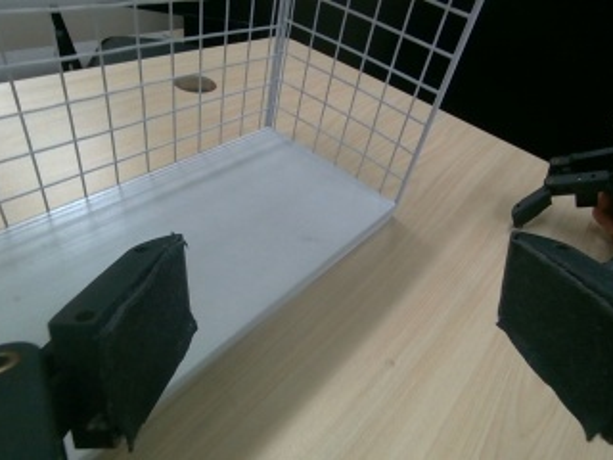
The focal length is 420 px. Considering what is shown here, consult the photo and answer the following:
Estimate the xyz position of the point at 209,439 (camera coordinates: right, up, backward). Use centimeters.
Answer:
(-4.8, -10.3, -20.3)

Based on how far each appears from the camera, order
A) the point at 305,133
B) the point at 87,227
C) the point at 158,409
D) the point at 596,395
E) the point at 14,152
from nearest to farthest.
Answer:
the point at 596,395 → the point at 158,409 → the point at 87,227 → the point at 14,152 → the point at 305,133

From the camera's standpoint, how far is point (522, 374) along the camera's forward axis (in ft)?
0.881

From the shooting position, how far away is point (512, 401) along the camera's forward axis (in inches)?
9.93

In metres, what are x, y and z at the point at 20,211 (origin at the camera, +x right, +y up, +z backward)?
(-0.196, 0.012, -0.282)

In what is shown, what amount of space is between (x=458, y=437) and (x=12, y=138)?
1.293 feet

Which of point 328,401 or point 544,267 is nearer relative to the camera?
point 544,267

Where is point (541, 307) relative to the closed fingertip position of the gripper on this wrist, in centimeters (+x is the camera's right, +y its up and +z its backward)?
(3.8, -0.8, 3.1)

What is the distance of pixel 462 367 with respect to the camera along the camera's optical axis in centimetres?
26.4

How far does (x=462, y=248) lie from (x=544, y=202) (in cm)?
9.9

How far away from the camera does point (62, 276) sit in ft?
0.777

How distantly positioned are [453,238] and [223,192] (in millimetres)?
199

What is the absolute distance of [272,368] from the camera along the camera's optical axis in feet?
0.779

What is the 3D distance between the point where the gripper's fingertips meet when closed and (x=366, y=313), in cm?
17.8

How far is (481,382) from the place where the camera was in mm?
258

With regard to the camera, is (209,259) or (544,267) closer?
(544,267)

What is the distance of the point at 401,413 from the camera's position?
23.3 cm

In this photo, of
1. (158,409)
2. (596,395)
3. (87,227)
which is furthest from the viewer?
(87,227)

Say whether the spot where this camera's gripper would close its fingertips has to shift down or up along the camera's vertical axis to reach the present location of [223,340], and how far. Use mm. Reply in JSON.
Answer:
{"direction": "down", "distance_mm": 53}

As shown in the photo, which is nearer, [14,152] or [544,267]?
[544,267]

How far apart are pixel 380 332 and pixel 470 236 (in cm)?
15.0

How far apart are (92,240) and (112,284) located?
0.701 ft

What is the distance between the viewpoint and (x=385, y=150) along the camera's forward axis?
0.452 meters

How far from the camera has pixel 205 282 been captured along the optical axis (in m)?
0.255

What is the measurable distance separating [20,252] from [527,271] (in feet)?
0.875

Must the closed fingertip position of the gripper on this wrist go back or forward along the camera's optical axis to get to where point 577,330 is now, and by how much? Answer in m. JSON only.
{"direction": "back", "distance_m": 0.040}

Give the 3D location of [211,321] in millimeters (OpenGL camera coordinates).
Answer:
(-54, -52, -235)
